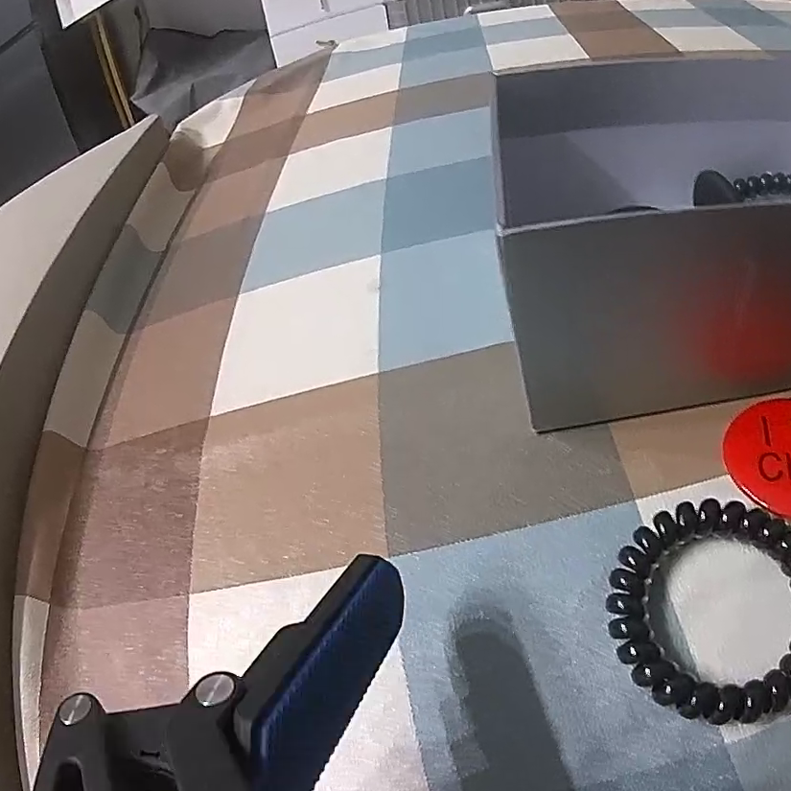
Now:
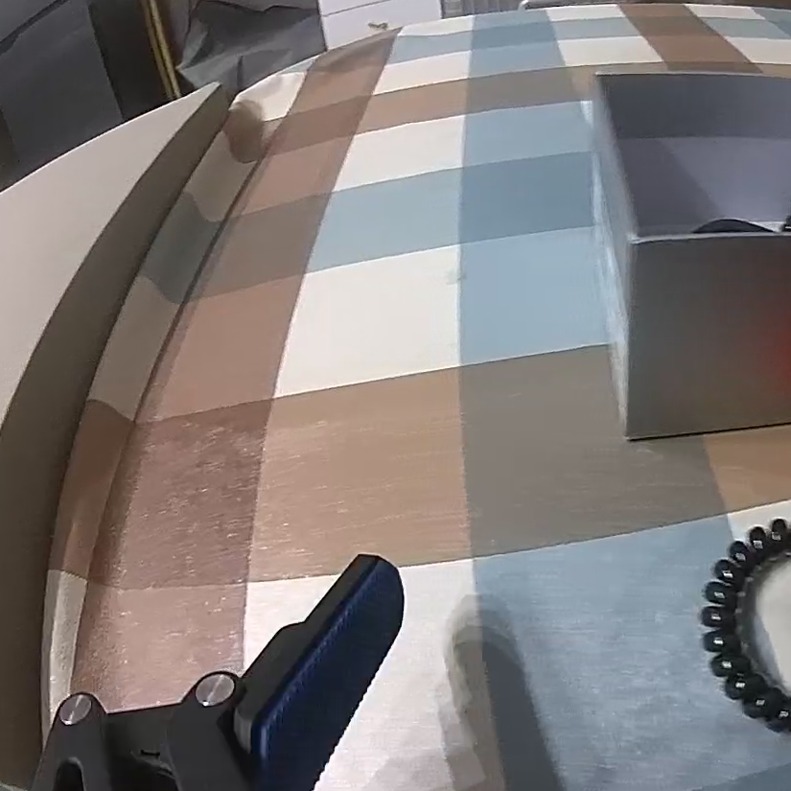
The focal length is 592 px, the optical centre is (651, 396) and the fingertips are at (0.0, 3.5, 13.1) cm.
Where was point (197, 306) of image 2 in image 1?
[141, 335]
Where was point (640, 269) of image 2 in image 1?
[513, 259]
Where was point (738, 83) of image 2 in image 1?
[647, 70]
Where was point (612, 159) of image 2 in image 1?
[498, 158]
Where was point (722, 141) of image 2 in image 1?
[631, 130]
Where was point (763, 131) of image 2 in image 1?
[677, 117]
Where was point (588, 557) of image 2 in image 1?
[497, 550]
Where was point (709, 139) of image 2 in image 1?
[617, 129]
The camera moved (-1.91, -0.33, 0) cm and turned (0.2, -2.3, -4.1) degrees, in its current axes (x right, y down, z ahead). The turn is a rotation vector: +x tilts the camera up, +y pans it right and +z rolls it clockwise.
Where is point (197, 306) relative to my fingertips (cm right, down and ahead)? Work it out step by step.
In image 1: (141, 335)
Lens distortion: too large to triangulate
Depth by eye ≈ 18.8 cm
Right of the camera ≈ -18.7 cm
Down from the camera ≈ -3.7 cm
From the fingertips = (right, down, depth) − fingertips = (-18.7, -3.7, 18.8) − (0.0, 3.5, 13.1) = (-18.7, -7.2, 5.7) cm
Between the fingers? no
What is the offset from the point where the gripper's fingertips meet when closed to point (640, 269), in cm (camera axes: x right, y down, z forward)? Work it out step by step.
In image 1: (513, 259)
Lens distortion: small
With the camera's turn undone = (513, 259) rotated by (-0.2, 2.3, 4.1) degrees = (548, 254)
Disparity in x = 548 − 640 = -92 px
Pixels from centre = 548 − 651 = -103 px
Depth = (focal length × move right − pixels from centre × move ahead) ÷ disparity = (592 × (-1.91) − (-103) × 0) ÷ (-92) = (-1130.72 − 0) ÷ (-92) = -1130.72 ÷ (-92) = 12.3 cm
Right of the camera = (x − centre x) × depth ÷ focal length = (640 − 651) × 12.3 ÷ 592 = -0.2 cm
Down from the camera = (y − centre y) × depth ÷ focal length = (269 − 396) × 12.3 ÷ 592 = -2.6 cm
From the fingertips = (right, down, depth) − fingertips = (-0.2, -2.6, 12.3) − (0.0, 3.5, 13.1) = (-0.2, -6.1, -0.8) cm
Between the fingers? no
